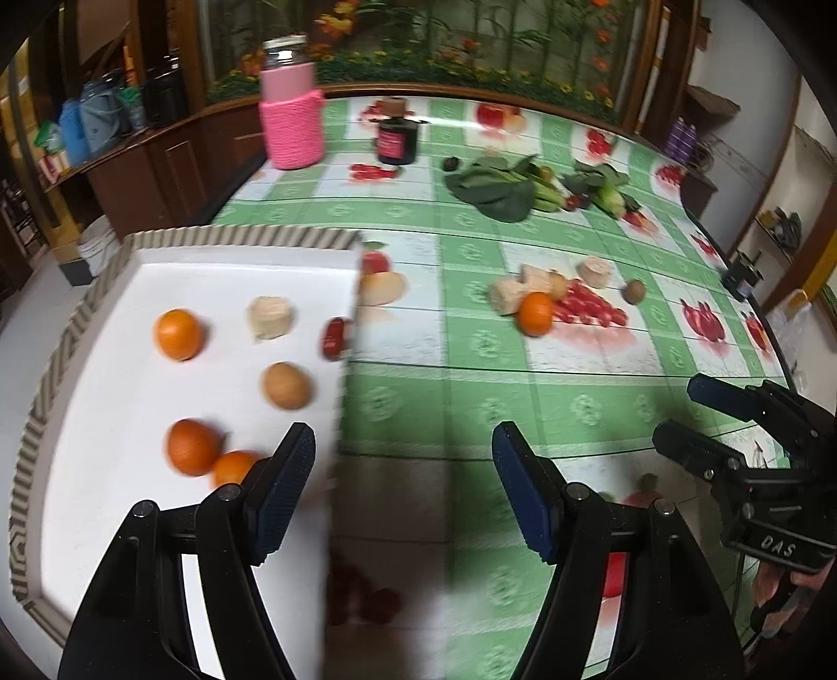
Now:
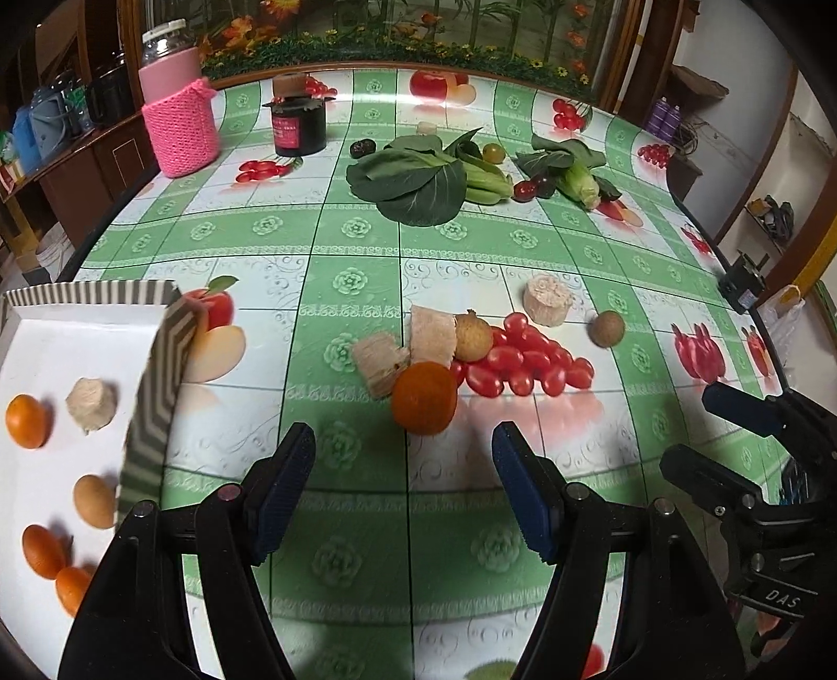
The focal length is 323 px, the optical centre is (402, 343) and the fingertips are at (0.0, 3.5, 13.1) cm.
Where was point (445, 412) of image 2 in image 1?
[549, 325]
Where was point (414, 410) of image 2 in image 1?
[540, 317]
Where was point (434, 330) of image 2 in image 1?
[539, 277]
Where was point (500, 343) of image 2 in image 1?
[569, 294]
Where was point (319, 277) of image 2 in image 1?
[449, 248]
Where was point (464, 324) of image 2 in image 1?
[553, 276]
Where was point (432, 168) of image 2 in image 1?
[511, 182]
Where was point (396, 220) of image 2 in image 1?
[490, 217]
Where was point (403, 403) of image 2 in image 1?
[531, 313]
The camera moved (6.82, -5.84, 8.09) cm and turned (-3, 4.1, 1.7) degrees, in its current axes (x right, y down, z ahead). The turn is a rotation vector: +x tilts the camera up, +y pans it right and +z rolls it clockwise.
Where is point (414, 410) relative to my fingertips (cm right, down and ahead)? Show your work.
Same point in image 1: (540, 317)
Lens distortion: small
Corrected for the turn = (540, 317) rotated by (3, -4.1, -1.7) degrees = (513, 297)
Disparity in y = 297 − 410 = -113 px
Pixels from centre = 297 − 343 = -46 px
Depth = (focal length × move down − pixels from centre × move ahead) / disparity = (323 × (-5.84) − (-46) × 8.09) / (-113) = (-1886.32 − (-372.14)) / (-113) = -1514.18 / (-113) = 13.4 cm
Right of the camera = (x − centre x) × depth / focal length = (414 − 402) × 13.4 / 323 = 0.5 cm
Down from the camera = (y − centre y) × depth / focal length = (410 − 343) × 13.4 / 323 = 2.8 cm
From the fingertips = (right, down, depth) − fingertips = (0.5, 2.8, 13.4) − (0.0, 3.5, 13.1) = (0.5, -0.7, 0.3) cm
Would closing now pinch that exact spot? maybe
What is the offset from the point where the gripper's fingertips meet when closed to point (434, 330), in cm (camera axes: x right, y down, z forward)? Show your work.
Same point in image 1: (539, 277)
Lens distortion: too large to triangulate
Estimated depth ≈ 14.5 cm
Right of the camera = (x − centre x) × depth / focal length = (434 − 402) × 14.5 / 323 = 1.4 cm
Down from the camera = (y − centre y) × depth / focal length = (330 − 343) × 14.5 / 323 = -0.6 cm
From the fingertips = (right, down, depth) − fingertips = (1.4, -0.6, 14.5) − (0.0, 3.5, 13.1) = (1.4, -4.1, 1.4) cm
Would closing now pinch that exact spot? no
